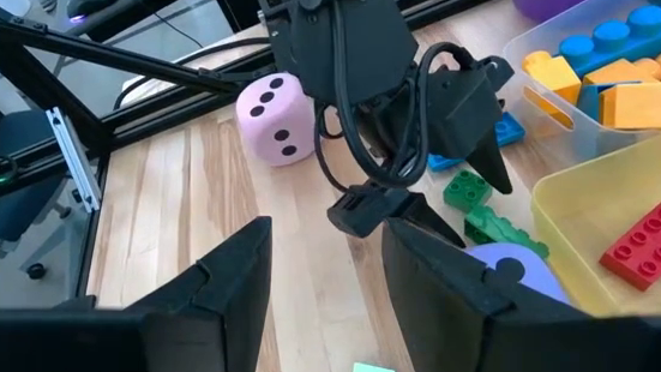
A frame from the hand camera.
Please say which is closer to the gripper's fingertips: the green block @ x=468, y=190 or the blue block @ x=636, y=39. the green block
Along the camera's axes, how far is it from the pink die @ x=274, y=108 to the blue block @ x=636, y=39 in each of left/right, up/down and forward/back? right 34 centimeters, up 6 centimeters, back 6 centimeters
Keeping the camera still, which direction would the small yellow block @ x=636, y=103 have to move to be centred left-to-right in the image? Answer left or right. left
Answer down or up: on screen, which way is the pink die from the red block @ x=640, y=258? up
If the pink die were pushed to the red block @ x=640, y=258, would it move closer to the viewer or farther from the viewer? closer
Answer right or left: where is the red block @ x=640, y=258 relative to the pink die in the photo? right
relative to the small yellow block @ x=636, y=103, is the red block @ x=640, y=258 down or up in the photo down
